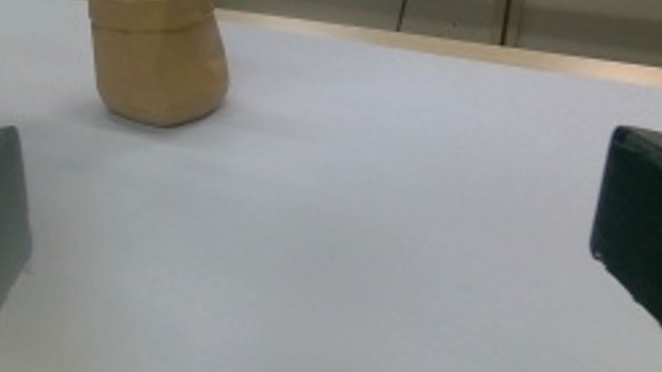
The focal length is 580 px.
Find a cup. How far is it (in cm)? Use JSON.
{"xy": [156, 46], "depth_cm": 32.9}
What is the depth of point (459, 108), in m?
0.359
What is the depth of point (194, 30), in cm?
33.7
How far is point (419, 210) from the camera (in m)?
0.265
